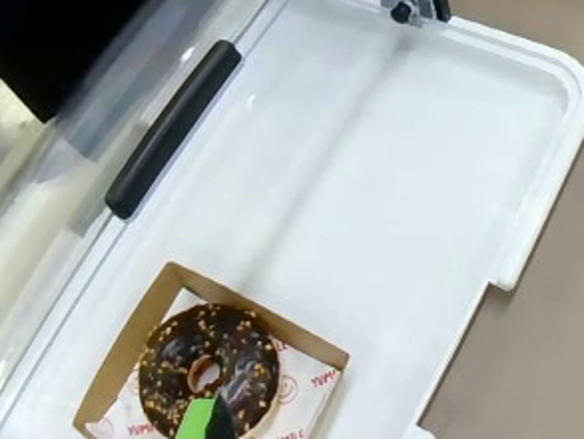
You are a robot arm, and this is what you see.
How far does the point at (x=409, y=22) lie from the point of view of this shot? The distance between the camera and the point at (x=409, y=22) comes out to 518 mm.
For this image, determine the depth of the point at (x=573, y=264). The depth at the point at (x=573, y=264) is 440 mm.
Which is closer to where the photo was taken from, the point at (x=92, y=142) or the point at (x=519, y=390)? In the depth comparison of the point at (x=92, y=142) and the point at (x=519, y=390), the closer one is the point at (x=92, y=142).
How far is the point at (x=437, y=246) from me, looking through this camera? Looking through the camera, the point at (x=437, y=246) is about 466 mm away.
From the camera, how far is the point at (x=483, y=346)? The point at (x=483, y=346) appears at a camera distance of 434 mm.
